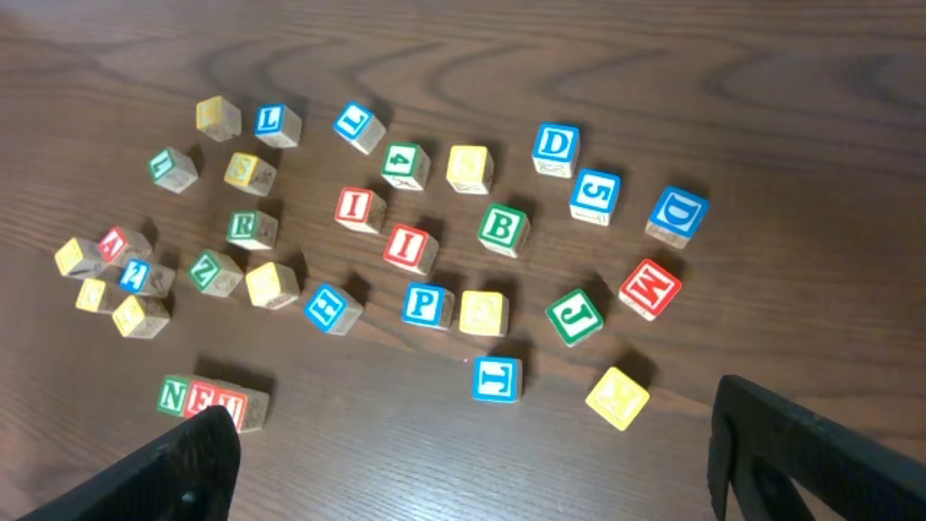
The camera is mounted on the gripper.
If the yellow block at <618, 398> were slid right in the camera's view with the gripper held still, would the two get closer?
no
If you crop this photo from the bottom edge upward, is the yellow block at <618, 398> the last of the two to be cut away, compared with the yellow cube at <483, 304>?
no
